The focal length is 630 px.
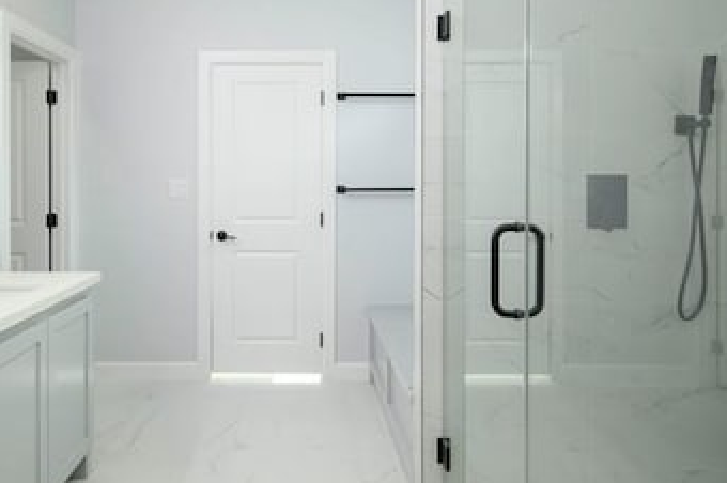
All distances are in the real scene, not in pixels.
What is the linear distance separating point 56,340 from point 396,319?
1.97 m

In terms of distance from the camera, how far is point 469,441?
213 centimetres

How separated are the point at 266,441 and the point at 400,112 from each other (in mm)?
2105

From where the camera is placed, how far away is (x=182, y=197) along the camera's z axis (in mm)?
3829

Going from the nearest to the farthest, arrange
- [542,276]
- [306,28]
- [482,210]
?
[542,276] → [482,210] → [306,28]

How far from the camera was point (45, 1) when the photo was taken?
319 cm

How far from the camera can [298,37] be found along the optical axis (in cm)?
383

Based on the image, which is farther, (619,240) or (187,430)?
(187,430)

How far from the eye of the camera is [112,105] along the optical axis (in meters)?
3.71

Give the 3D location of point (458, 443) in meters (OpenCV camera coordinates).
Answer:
(0.30, 0.67, 2.24)

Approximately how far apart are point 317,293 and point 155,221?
1.13m

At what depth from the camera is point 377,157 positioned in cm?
397

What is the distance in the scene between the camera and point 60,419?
2218 mm

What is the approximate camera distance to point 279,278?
13.0ft

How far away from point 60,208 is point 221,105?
1165 millimetres

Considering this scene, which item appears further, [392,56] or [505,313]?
[392,56]

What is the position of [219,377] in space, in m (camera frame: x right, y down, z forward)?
(-0.93, 0.85, 3.95)

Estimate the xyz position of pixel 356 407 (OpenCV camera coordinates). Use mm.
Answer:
(-66, 904, 3579)

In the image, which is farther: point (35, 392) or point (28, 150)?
point (28, 150)

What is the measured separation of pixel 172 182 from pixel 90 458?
5.80 ft

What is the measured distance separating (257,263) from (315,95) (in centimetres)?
113

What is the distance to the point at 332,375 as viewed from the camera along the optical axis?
13.2 feet

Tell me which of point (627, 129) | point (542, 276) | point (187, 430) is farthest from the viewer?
point (187, 430)
